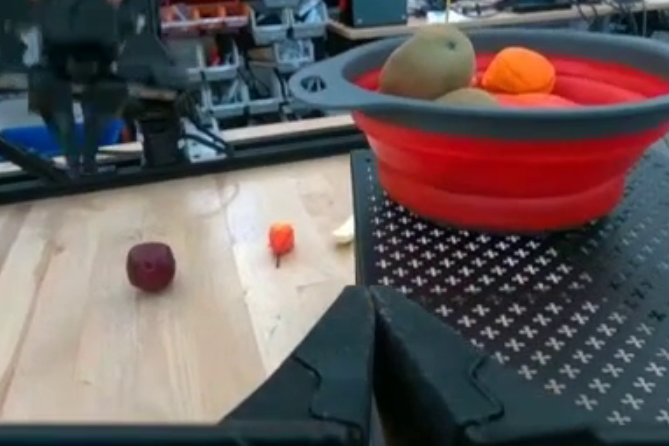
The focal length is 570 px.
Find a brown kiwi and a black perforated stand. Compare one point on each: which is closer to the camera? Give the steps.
Brown kiwi: at (426, 62), depth ≈ 32.5 cm
Black perforated stand: at (589, 313), depth ≈ 24.3 cm
Compare the depths: 24.3 < 32.5
Answer: black perforated stand
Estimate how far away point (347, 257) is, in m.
0.561
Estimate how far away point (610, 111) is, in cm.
23.3
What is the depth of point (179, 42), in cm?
232.3
